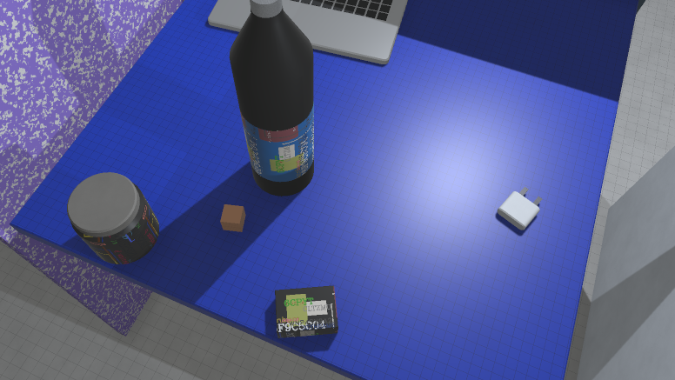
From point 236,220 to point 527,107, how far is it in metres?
0.475

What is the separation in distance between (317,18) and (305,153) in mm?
323

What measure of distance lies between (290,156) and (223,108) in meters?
0.210

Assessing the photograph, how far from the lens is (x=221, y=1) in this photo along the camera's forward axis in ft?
2.976

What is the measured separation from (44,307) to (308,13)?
0.982 meters

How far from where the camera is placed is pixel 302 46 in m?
0.541

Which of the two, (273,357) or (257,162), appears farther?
(273,357)

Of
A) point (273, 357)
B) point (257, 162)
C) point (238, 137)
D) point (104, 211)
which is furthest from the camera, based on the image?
point (273, 357)

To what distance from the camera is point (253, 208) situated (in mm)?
731

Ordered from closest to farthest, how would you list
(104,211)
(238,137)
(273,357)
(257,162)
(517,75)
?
(104,211)
(257,162)
(238,137)
(517,75)
(273,357)

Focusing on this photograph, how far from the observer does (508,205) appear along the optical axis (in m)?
0.730

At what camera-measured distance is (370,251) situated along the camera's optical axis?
706 mm

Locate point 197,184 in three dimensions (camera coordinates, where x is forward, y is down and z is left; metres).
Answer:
(0.746, -0.007, 0.197)

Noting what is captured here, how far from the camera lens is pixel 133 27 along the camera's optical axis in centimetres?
88.9

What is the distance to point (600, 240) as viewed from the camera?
1445 millimetres

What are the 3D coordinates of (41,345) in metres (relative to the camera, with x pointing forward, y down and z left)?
(1.256, 0.373, 0.709)

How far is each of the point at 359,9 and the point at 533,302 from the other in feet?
1.776

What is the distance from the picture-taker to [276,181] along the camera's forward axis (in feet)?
2.315

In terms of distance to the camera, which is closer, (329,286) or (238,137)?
(329,286)

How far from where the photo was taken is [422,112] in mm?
820

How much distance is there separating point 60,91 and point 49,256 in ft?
0.949

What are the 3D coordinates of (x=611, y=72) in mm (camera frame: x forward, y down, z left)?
(871, -187, -437)
